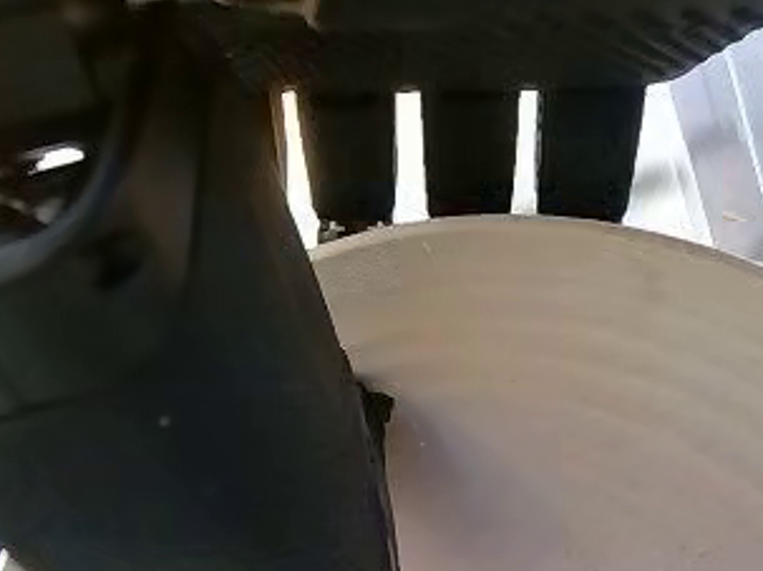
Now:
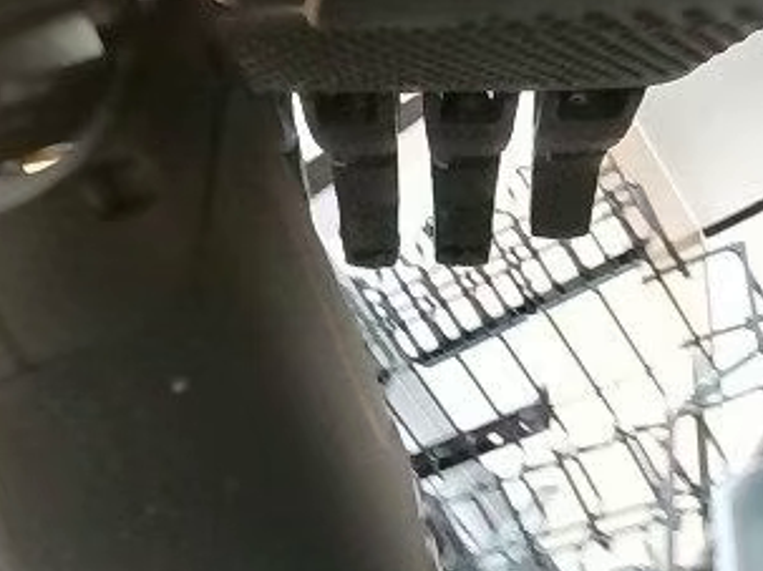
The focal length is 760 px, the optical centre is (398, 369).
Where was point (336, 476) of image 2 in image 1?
on the gripper
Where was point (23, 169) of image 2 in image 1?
moved
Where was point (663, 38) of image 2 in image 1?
on the gripper
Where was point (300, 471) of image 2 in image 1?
on the gripper
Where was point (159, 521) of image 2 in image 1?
on the gripper
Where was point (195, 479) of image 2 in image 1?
on the gripper
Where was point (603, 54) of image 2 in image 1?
on the gripper
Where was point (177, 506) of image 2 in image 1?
on the gripper
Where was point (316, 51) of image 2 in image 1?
on the gripper
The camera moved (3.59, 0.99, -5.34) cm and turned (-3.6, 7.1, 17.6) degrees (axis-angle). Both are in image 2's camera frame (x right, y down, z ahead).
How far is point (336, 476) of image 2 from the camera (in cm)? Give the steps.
In image 1: it moves with the camera, so can't triangulate
Estimated depth ≈ 7.3 cm
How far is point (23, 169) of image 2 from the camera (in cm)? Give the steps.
In image 1: it moved, so can't triangulate
Estimated depth ≈ 5.3 cm
